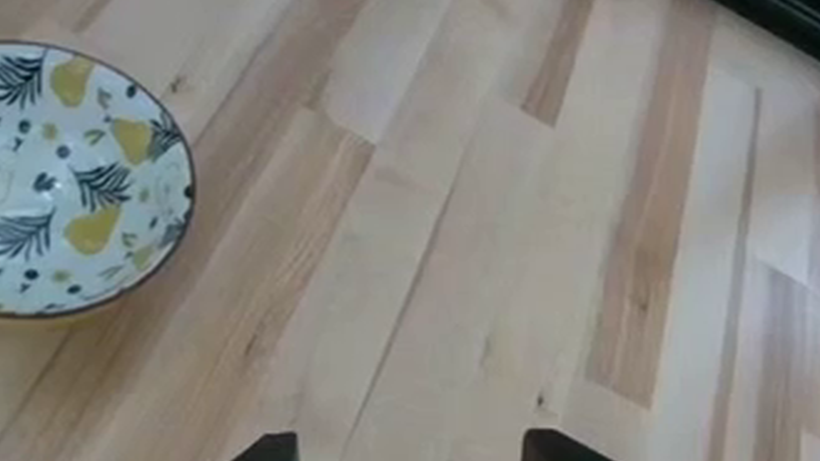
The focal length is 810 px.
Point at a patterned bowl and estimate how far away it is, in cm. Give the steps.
Position in the image: (16, 170)
Endpoints: (14, 43), (14, 317)
Apparent size = 317 - 43 = 274 px
Actual size ~ 10.7 cm
Distance = focal length * actual size / apparent size = 810 * 10.7 / 274 = 31.6 cm
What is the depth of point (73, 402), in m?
0.311
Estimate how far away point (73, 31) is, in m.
0.398
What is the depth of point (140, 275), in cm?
28.8
